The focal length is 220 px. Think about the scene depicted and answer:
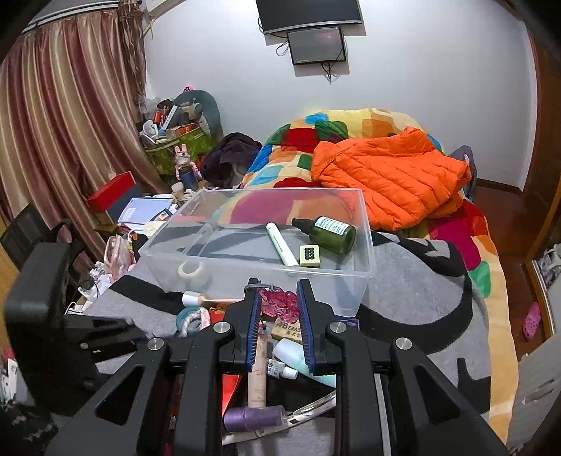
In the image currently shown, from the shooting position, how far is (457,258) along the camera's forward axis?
234 mm

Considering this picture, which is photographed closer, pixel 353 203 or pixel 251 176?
pixel 353 203

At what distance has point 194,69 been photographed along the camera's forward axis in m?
1.45

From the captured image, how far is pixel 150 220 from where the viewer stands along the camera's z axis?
0.81 m

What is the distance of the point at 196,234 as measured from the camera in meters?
0.33

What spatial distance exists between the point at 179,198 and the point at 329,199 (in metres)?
0.98

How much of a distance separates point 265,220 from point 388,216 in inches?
10.73

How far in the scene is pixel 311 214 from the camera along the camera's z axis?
318mm

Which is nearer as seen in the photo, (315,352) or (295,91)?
(315,352)

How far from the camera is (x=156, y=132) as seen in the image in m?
1.62

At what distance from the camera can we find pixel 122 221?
0.80 meters

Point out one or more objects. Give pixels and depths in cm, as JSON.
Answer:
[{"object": "magenta charm", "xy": [281, 303], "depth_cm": 12.5}]

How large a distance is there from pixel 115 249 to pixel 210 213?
0.56 meters

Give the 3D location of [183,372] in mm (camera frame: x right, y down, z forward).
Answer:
(-34, 52, 63)

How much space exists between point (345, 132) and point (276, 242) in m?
0.71

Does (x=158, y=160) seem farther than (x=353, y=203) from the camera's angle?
Yes

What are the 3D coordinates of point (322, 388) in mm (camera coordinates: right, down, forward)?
(41, 135, 150)

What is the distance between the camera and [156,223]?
0.79 m
